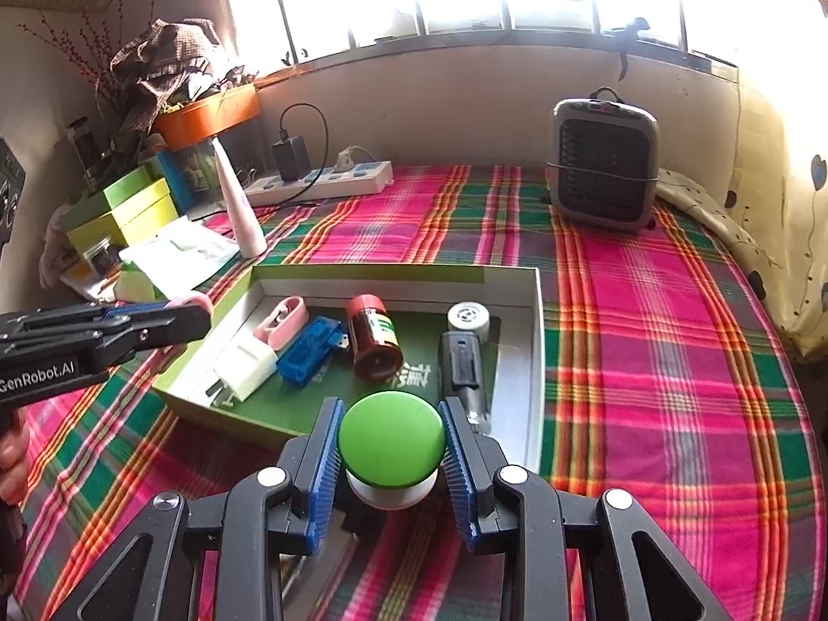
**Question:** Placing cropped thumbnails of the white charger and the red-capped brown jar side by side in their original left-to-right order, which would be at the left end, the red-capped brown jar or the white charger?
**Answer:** The white charger

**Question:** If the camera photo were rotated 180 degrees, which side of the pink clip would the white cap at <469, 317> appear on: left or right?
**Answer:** Left

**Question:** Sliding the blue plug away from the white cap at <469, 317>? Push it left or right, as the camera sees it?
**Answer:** Left

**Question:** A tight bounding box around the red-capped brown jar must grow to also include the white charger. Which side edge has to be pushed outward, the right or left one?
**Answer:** Left

